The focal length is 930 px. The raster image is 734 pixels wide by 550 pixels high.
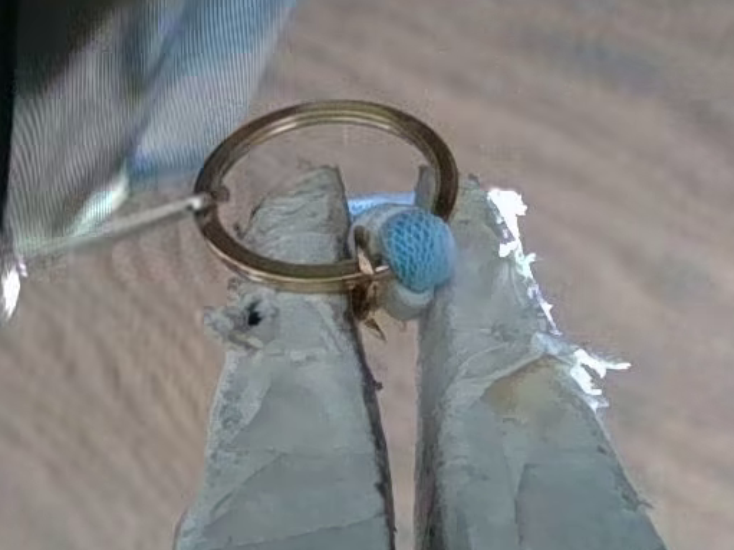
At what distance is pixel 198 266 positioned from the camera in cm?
28.2

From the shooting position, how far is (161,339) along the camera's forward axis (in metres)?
0.294

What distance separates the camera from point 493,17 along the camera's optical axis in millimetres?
241

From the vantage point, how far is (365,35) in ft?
0.815

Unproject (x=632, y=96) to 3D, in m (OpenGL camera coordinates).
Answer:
(0.068, 0.046, -0.242)

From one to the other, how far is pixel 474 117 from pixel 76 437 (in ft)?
0.574

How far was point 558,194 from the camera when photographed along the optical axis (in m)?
0.254

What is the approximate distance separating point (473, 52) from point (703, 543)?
6.33 inches

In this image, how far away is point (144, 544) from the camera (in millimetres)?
327

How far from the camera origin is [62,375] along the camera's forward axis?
0.307 m

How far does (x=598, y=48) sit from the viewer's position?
0.784ft

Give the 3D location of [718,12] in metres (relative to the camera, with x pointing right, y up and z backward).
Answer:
(0.086, 0.064, -0.231)

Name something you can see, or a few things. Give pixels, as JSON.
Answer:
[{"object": "brass ring", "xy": [326, 191]}]
